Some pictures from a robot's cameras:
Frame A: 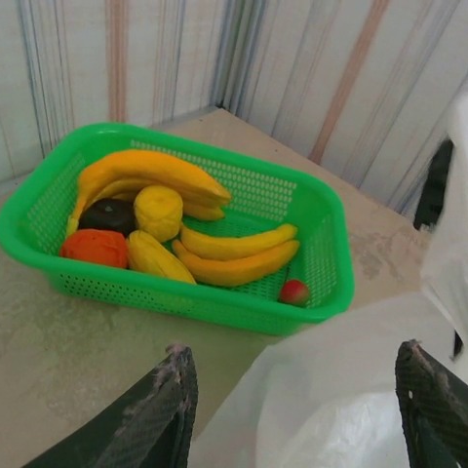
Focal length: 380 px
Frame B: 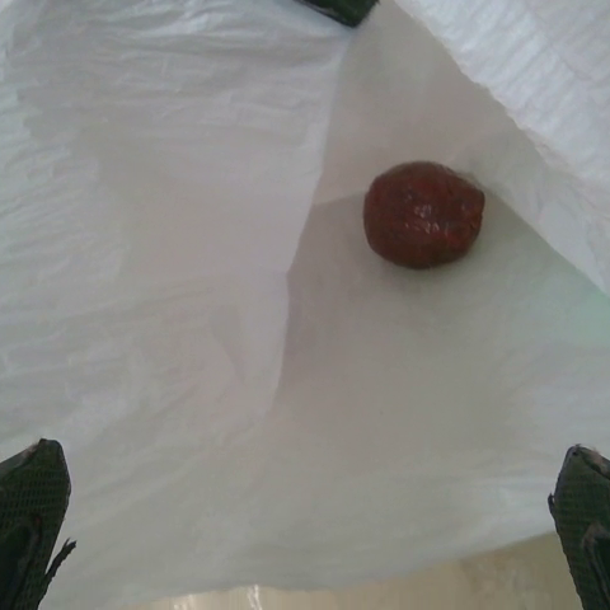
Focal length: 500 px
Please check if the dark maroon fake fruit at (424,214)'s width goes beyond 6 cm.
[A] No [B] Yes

[B] Yes

